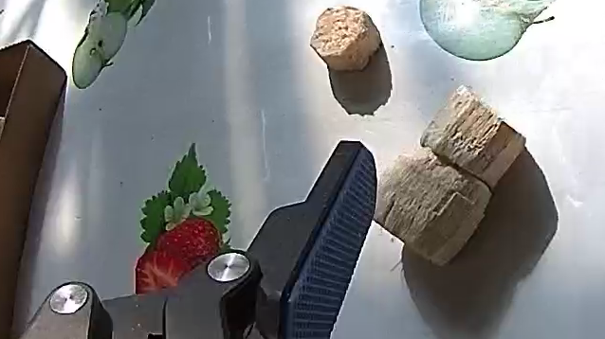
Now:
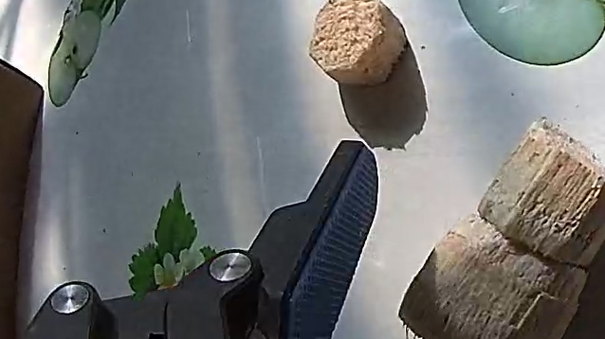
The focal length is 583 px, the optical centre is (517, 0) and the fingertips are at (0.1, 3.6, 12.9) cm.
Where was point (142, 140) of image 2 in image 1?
[161, 113]
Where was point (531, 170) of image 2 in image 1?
[455, 112]
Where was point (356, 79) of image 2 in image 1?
[342, 64]
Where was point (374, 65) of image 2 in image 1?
[356, 54]
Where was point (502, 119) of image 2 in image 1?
[443, 95]
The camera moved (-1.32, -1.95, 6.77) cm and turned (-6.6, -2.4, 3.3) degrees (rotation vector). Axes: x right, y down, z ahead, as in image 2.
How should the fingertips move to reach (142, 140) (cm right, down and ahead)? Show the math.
Same point in image 1: (161, 113)
Lens distortion: large, but it mostly cancels out here
With the camera's turn undone = (161, 113) rotated by (6.6, 2.4, -3.3) degrees = (204, 61)
Disparity in y = 61 - 140 = -79 px
Pixels from centre = 61 - 0 = 61 px
Depth = (focal length · move down - pixels from centre · move ahead) / disparity = (583 · (-1.95) - 61 · 6.77) / (-79) = (-1136.85 - 412.97) / (-79) = -1549.82 / (-79) = 19.6 cm
Right of the camera ≈ -15.2 cm
Down from the camera ≈ 5.7 cm
Offset = (right, down, depth) - fingertips = (-15.2, 5.7, 19.6) - (0.1, 3.6, 12.9) = (-15.3, 2.1, 6.7) cm
If I closed now, would that point be between the fingertips? no
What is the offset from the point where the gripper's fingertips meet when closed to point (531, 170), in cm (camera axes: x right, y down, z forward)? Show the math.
Same point in image 1: (455, 112)
Lens distortion: small
With the camera's turn undone = (455, 112) rotated by (6.6, 2.4, -3.3) degrees = (485, 46)
Disparity in y = 46 - 170 = -124 px
Pixels from centre = 46 - 0 = 46 px
Depth = (focal length · move down - pixels from centre · move ahead) / disparity = (583 · (-1.95) - 46 · 6.77) / (-124) = (-1136.85 - 311.42) / (-124) = -1448.27 / (-124) = 11.7 cm
Right of the camera = (x - centre x) · depth / focal length = (531 - 517) · 11.7 / 583 = 0.3 cm
Down from the camera = (y - centre y) · depth / focal length = (170 - 0) · 11.7 / 583 = 3.4 cm
Offset = (right, down, depth) - fingertips = (0.3, 3.4, 11.7) - (0.1, 3.6, 12.9) = (0.2, -0.2, -1.2) cm
If I closed now, would that point be between the fingertips? yes
